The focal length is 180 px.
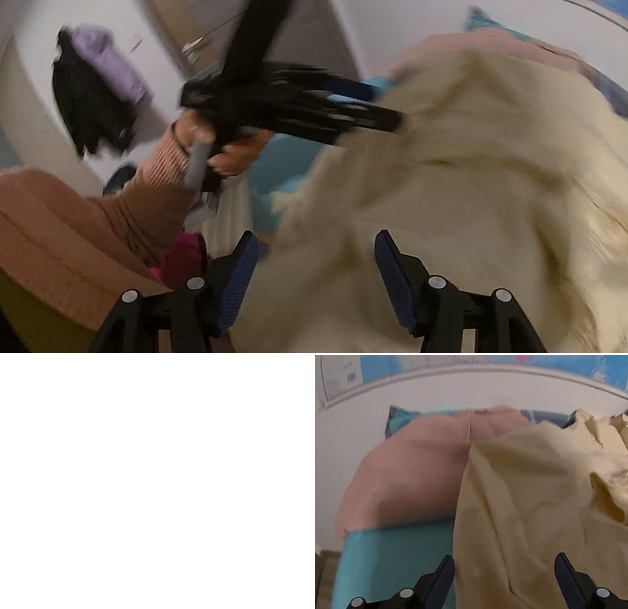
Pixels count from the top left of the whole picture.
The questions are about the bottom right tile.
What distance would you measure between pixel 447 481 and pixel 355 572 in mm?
171

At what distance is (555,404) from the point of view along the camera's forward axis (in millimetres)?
373

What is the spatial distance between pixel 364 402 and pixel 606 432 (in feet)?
1.920

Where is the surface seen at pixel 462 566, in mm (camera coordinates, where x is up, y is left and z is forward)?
(-66, 9, 135)

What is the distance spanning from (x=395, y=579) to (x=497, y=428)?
0.275m

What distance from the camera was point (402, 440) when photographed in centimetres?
30.1

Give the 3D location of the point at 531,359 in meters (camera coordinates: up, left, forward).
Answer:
(0.268, -0.109, 0.311)

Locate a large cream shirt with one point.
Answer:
(547, 514)

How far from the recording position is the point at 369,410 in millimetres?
408

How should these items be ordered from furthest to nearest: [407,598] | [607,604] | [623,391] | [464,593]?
[623,391] → [464,593] → [407,598] → [607,604]

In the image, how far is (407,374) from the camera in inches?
14.21

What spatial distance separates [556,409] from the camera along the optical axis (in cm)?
38.1

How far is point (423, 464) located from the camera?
0.249 m

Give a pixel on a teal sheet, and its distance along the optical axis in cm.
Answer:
(393, 559), 19.3 cm

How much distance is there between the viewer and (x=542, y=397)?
0.368 m

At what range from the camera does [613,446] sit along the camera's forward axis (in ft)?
0.980

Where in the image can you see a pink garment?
(407, 473)

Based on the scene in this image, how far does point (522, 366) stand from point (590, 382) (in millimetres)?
163

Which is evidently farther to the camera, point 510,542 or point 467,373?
point 467,373

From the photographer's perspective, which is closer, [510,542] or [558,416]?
[510,542]
